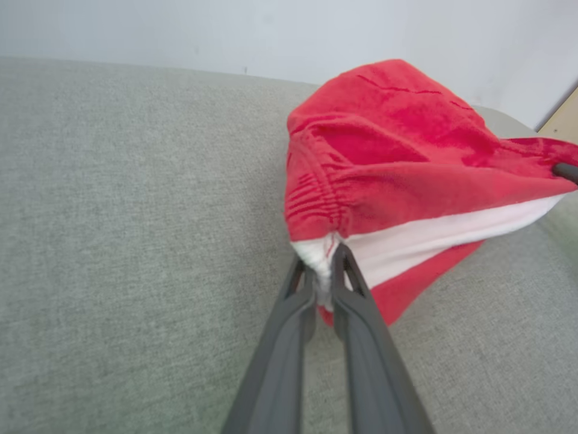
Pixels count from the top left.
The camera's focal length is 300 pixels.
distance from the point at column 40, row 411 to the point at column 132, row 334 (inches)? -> 1.2 in or so.
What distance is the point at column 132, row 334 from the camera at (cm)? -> Approximately 11.1 cm.
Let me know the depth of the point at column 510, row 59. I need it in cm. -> Maybe 76.5 cm.
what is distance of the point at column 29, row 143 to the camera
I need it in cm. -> Maybe 16.1 cm.
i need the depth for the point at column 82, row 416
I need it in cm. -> Around 9.3 cm.
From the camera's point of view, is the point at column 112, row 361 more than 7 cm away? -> yes
